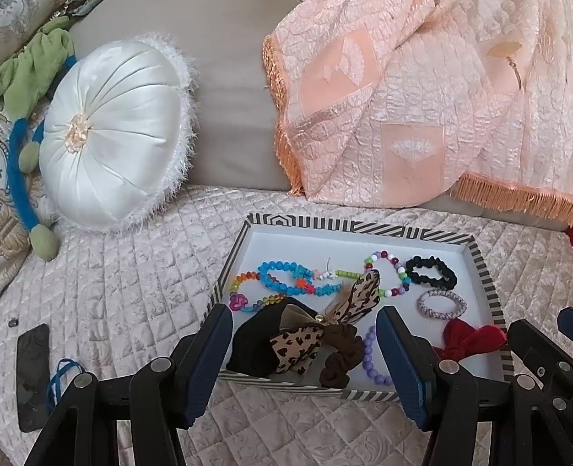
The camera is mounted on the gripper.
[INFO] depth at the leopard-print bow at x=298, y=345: 24.0 cm.
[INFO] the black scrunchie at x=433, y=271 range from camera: 34.5 cm.
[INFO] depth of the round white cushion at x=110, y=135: 37.8 cm.
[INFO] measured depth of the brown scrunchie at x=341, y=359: 22.9 cm.
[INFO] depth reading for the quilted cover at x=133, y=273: 37.4 cm.
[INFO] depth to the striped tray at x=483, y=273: 30.0 cm.
